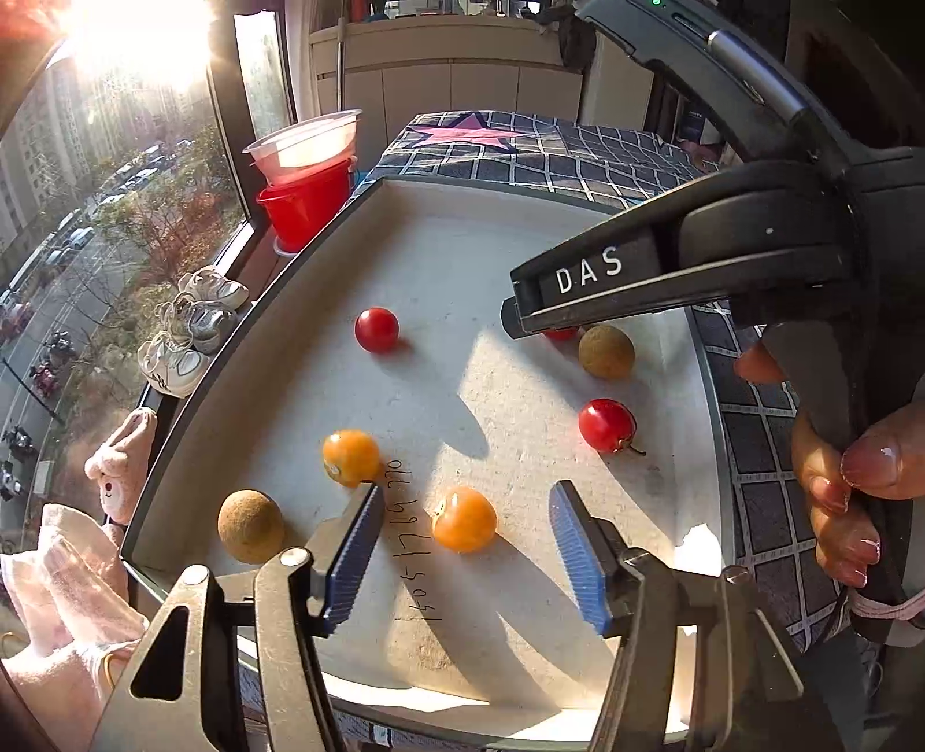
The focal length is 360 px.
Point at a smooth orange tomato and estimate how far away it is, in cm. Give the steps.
Pixel: (463, 525)
Edges: (438, 505), (493, 539)
Size in pixels = √((493 − 438)² + (539 − 505)²) = 65 px
Actual size ≈ 2.1 cm
Depth = focal length × actual size / size in pixels = 360 × 2.1 / 65 = 11.6 cm
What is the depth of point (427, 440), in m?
0.144
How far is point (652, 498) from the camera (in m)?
0.131
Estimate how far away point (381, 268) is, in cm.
21.1
